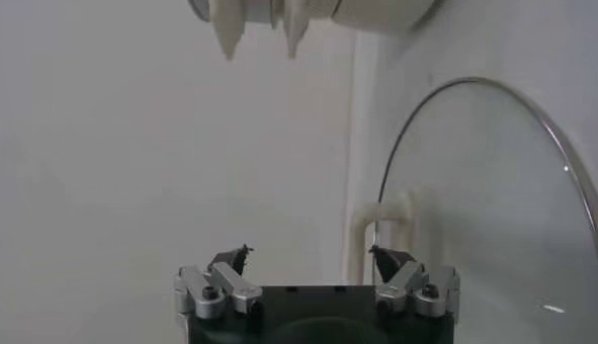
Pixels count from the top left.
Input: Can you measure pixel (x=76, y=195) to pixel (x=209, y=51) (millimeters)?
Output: The estimated distance from pixel (x=209, y=51) to pixel (x=76, y=195) is 321 millimeters.
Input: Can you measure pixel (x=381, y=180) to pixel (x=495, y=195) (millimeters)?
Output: The estimated distance from pixel (x=495, y=195) to pixel (x=381, y=180) is 208 millimeters.
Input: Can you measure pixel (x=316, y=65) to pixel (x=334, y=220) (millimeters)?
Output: The estimated distance from pixel (x=334, y=220) to pixel (x=316, y=65) is 276 millimeters.
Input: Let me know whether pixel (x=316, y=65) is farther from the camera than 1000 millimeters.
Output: nope
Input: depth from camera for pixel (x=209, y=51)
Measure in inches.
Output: Seen from the camera, pixel (x=209, y=51) lies at a depth of 22.1 inches.
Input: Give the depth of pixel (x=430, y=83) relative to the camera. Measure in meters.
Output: Relative to the camera, pixel (x=430, y=83) sits at a depth of 0.306 meters.
